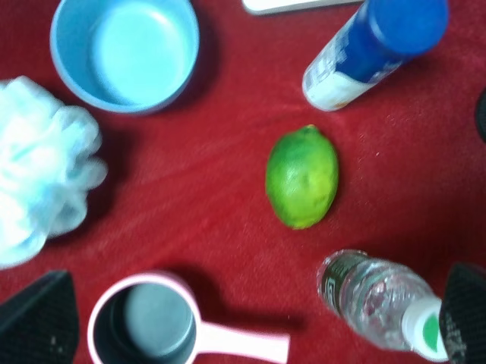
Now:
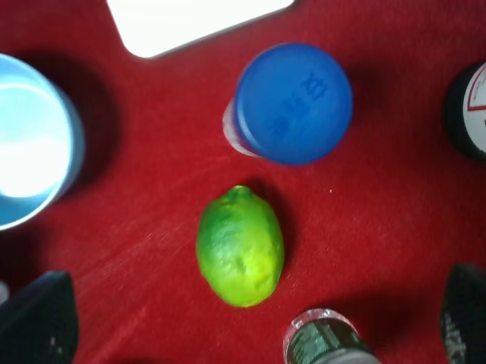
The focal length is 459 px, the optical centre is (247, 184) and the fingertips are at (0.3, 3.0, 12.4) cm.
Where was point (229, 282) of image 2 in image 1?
[293, 194]
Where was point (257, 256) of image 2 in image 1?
[321, 177]
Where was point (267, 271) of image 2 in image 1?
[325, 193]
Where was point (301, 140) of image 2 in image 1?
[411, 37]
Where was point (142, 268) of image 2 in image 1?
[212, 185]
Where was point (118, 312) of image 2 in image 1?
[185, 217]
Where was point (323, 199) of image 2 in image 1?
[369, 160]
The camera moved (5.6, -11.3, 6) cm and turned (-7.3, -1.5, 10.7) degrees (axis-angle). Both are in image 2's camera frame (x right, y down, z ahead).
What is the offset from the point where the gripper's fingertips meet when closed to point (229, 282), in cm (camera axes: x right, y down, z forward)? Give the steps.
Same point in image 1: (293, 194)
Lens distortion: small
Corrected for the turn = (293, 194) rotated by (7.3, 1.5, -10.7) degrees = (301, 126)
Parallax in y = 126 - 282 = -156 px
Pixels from centre = 126 - 184 = -58 px
Depth = (focal length × move down - pixels from centre × move ahead) / parallax = (459 × (-11.3) - (-58) × 6) / (-156) = (-5186.7 - (-348)) / (-156) = -4838.7 / (-156) = 31.0 cm
Right of the camera = (x - centre x) × depth / focal length = (229 - 247) × 31.0 / 459 = -1.2 cm
Down from the camera = (y - centre y) × depth / focal length = (282 - 184) × 31.0 / 459 = 6.6 cm
From the fingertips = (right, down, depth) - fingertips = (-1.2, 6.6, 31.0) - (0.3, 3.0, 12.4) = (-1.5, 3.6, 18.6) cm
Would closing now pinch that exact spot? no
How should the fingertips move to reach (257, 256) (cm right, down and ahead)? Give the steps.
Same point in image 1: (321, 177)
Lens distortion: small
Corrected for the turn = (321, 177) rotated by (7.3, 1.5, -10.7) degrees = (326, 103)
Parallax in y = 103 - 256 = -153 px
Pixels from centre = 103 - 184 = -81 px
Depth = (focal length × move down - pixels from centre × move ahead) / parallax = (459 × (-11.3) - (-81) × 6) / (-153) = (-5186.7 - (-486)) / (-153) = -4700.7 / (-153) = 30.7 cm
Right of the camera = (x - centre x) × depth / focal length = (257 - 247) × 30.7 / 459 = 0.7 cm
Down from the camera = (y - centre y) × depth / focal length = (256 - 184) × 30.7 / 459 = 4.8 cm
From the fingertips = (right, down, depth) - fingertips = (0.7, 4.8, 30.7) - (0.3, 3.0, 12.4) = (0.4, 1.8, 18.3) cm
Would closing now pinch that exact spot? no
